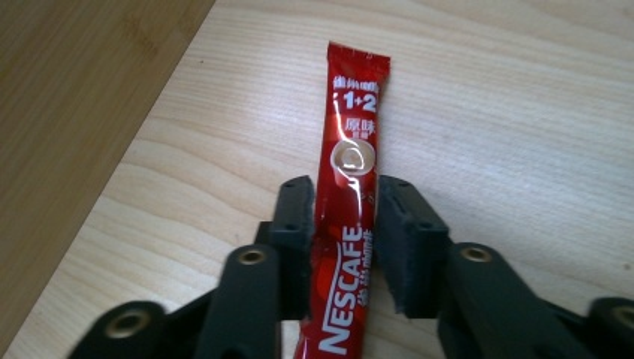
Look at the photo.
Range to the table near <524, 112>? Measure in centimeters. 11.8 cm
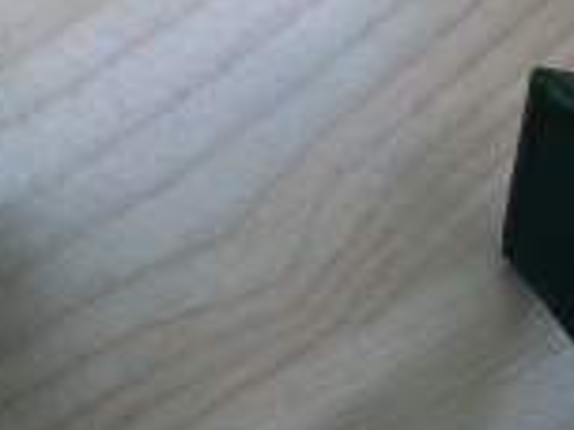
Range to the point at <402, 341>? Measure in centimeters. 10.6 cm
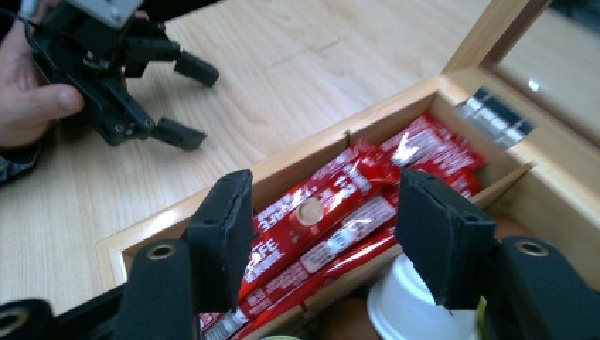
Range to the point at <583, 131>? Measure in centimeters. 15.3 cm
